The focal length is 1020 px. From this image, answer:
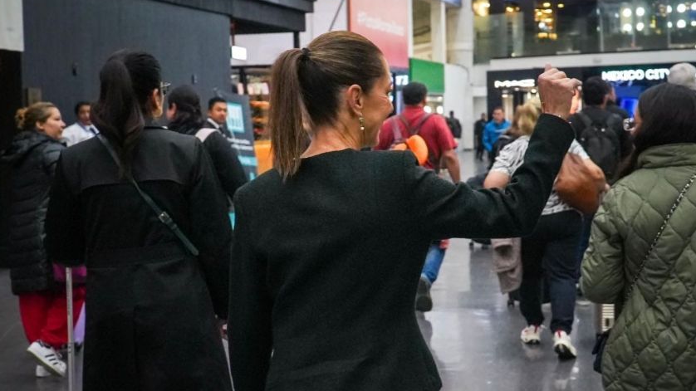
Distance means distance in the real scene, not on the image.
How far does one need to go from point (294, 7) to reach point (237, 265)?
16055mm

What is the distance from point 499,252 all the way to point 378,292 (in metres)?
5.01

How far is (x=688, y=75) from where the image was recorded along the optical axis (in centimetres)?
690

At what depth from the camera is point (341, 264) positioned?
7.47 feet

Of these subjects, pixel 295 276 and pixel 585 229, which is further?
pixel 585 229

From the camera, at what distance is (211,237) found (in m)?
3.77

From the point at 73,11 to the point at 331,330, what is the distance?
1137 cm

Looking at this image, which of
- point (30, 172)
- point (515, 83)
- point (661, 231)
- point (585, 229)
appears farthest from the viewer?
point (515, 83)

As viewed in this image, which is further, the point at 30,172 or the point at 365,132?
the point at 30,172

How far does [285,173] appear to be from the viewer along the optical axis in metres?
2.33

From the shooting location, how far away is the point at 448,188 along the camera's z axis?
2.25 metres

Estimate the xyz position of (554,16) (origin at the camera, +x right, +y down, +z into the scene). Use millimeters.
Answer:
(7396, -6429, 36350)

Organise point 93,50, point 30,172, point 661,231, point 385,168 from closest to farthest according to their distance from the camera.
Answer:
point 385,168 < point 661,231 < point 30,172 < point 93,50

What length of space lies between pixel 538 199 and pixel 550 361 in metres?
4.86

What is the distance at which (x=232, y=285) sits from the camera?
8.08 feet

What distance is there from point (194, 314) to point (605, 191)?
385cm

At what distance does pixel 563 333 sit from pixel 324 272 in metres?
5.03

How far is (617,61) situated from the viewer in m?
33.3

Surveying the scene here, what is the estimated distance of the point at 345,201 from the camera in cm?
227

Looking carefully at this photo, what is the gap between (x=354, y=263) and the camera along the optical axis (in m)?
2.27

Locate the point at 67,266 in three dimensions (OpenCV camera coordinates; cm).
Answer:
(-114, 29, 415)

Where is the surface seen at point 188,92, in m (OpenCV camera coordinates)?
(-1.13, -0.73, 7.20)

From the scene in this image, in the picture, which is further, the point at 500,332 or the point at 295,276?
the point at 500,332
